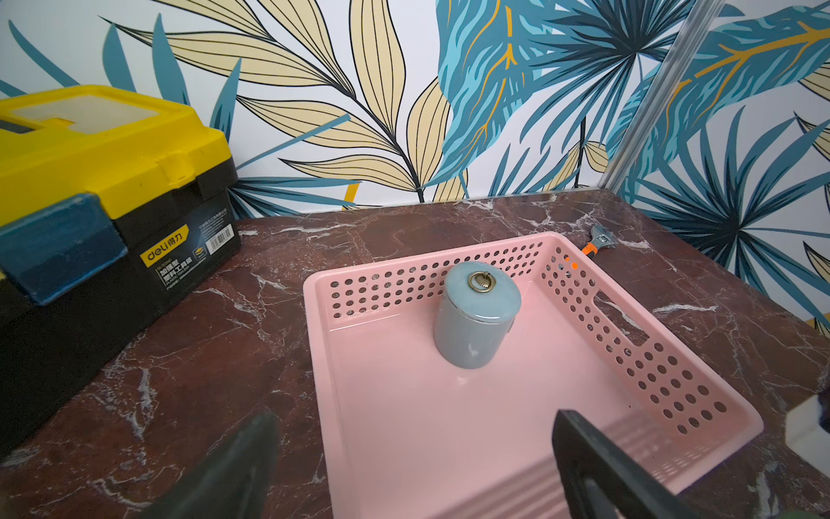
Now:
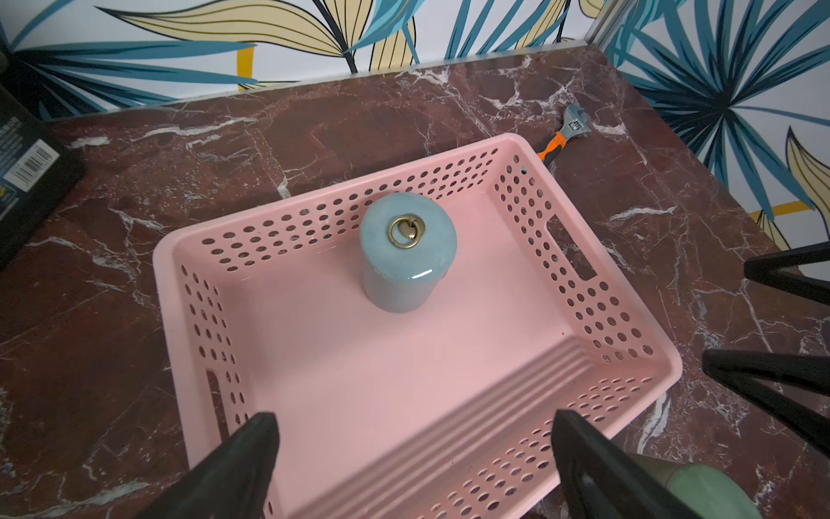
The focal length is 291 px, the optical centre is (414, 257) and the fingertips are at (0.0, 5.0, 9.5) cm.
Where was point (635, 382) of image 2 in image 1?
[717, 440]
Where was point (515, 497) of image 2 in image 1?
out of view
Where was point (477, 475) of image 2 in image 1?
out of view
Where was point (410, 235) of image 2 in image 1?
[484, 285]
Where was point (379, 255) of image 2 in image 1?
[461, 296]
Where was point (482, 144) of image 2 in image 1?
[530, 237]
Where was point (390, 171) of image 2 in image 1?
[462, 249]
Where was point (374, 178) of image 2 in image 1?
[450, 252]
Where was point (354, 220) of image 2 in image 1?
[431, 287]
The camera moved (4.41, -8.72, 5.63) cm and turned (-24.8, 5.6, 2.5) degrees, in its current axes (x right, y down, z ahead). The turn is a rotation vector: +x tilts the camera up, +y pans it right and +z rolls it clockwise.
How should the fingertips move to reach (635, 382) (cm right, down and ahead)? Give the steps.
In image 1: (717, 440)
Lens distortion: small
Corrected for the turn = (717, 440) rotated by (24.8, -5.6, -2.5) degrees = (633, 277)
Parallax in y = 277 - 382 = -105 px
Pixels from centre = 277 - 257 = 20 px
Depth = (focal length * move down - pixels from centre * move ahead) / parallax = (291 * (-8.72) - 20 * 5.63) / (-105) = (-2537.52 - 112.6) / (-105) = -2650.12 / (-105) = 25.2 cm
Right of the camera: about 19.2 cm
Down from the camera: about 10.1 cm
From the fingertips = (right, down, depth) - fingertips = (19.2, 10.1, 25.2) - (0.0, 5.0, 9.5) = (19.2, 5.1, 15.7) cm
Between the fingers? no
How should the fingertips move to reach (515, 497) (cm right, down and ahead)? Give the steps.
In image 1: out of view, so can't triangulate
Depth by eye: about 18.6 cm
Right of the camera: about 6.5 cm
Down from the camera: about 14.3 cm
From the fingertips = (right, down, depth) - fingertips = (6.5, 14.3, 18.6) - (0.0, 5.0, 9.5) = (6.5, 9.3, 9.1) cm
Between the fingers? no
